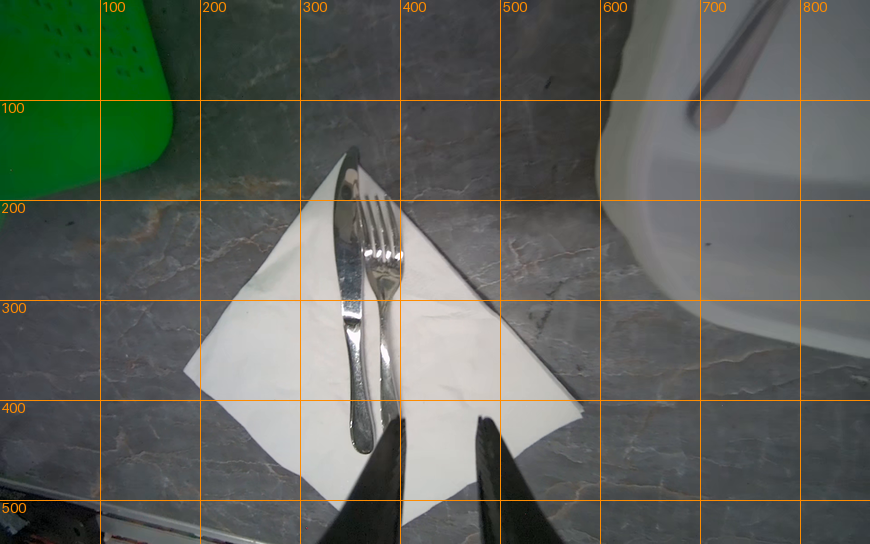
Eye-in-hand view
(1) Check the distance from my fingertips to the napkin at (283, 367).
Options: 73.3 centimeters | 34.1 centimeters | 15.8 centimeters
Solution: 15.8 centimeters
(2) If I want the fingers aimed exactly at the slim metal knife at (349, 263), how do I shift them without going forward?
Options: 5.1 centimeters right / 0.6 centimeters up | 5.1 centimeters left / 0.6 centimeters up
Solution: 5.1 centimeters left / 0.6 centimeters up
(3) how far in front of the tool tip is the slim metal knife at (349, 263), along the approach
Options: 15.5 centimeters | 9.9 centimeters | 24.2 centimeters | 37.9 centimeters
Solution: 9.9 centimeters
